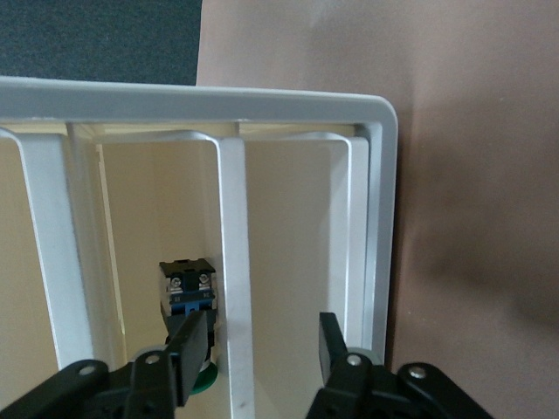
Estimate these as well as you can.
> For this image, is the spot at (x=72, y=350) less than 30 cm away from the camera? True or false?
True
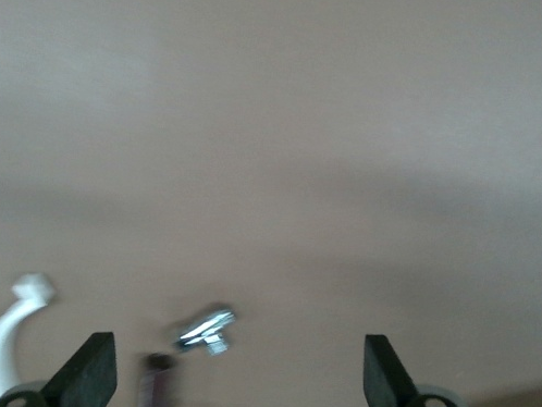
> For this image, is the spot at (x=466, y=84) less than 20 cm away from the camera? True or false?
False
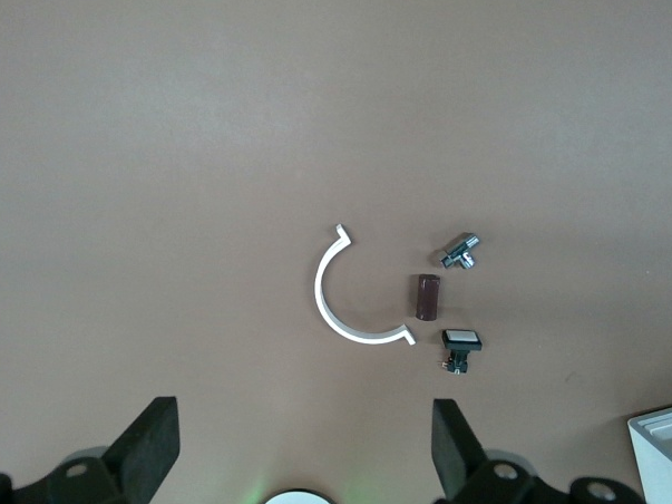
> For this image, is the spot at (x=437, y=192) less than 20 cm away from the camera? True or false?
False
